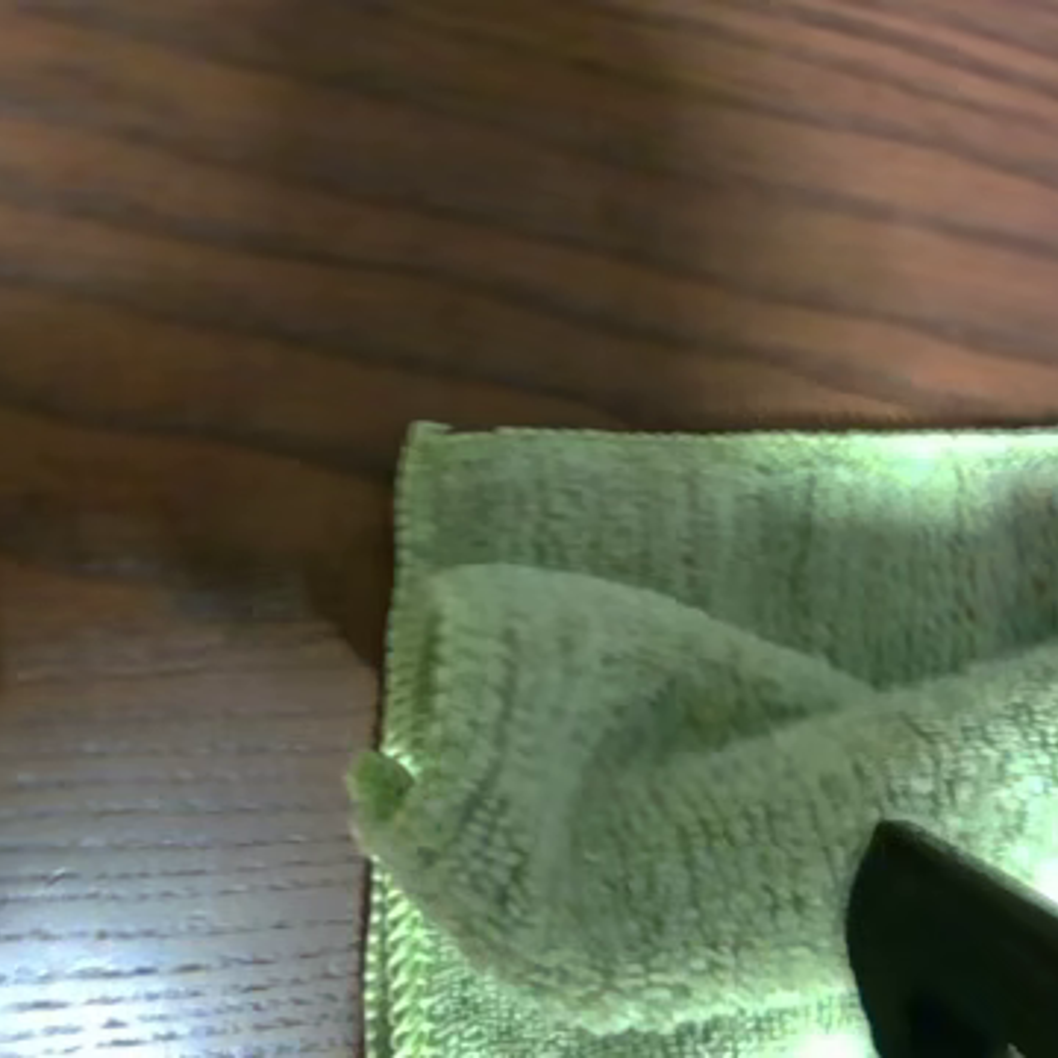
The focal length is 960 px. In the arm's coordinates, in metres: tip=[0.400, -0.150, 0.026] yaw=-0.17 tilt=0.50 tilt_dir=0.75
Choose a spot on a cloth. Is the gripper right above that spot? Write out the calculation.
Cloth: pixel (756, 642)
Spot straight below the gripper: (343, 806)
Error right in the picture ≈ 0.063 m
Error up in the picture ≈ 0.015 m
Picture right, in the arm's axes = (cos(yaw), sin(yaw)) = (cos(-0.17), sin(-0.17)) = (0.986, -0.169)
Picture up, in the arm's axes = (-sin(yaw), cos(yaw)) = (0.169, 0.986)
Move = error right * picture right + error up * picture up = 0.063 * (0.986, -0.169) + 0.015 * (0.169, 0.986) = (0.065, 0.004) m
New position = tip + move = (0.400, -0.150) + (0.065, 0.004) = (0.465, -0.146) m
Length of the move = sqrt(0.065^2 + 0.004^2) = 0.065 m
Lined up (within 0.02 m)? 0.065 >= 0.02, so no
